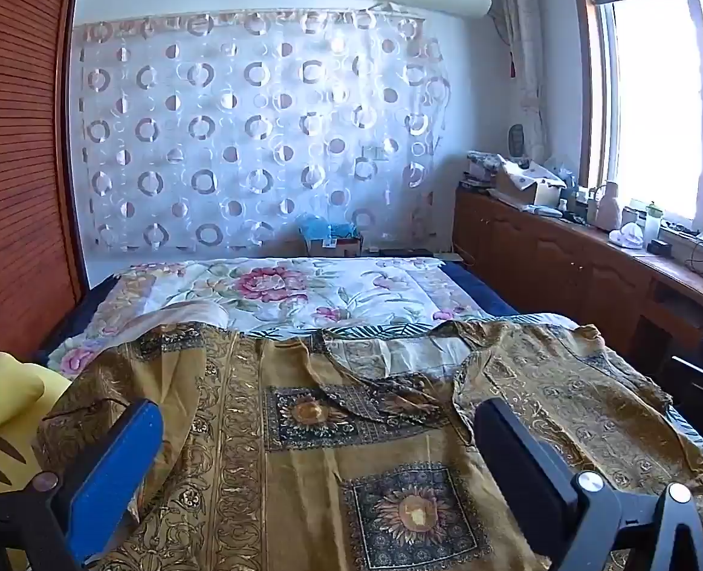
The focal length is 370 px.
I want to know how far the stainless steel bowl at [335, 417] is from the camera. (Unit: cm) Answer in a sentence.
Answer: I can't see the stainless steel bowl here.
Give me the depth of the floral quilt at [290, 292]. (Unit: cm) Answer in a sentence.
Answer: I'd estimate 123.0 cm.
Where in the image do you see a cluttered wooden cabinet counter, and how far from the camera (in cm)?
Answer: [586, 250], 135.5 cm
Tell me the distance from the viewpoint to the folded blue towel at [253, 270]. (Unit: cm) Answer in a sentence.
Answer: I don't see the folded blue towel anywhere in the frame.
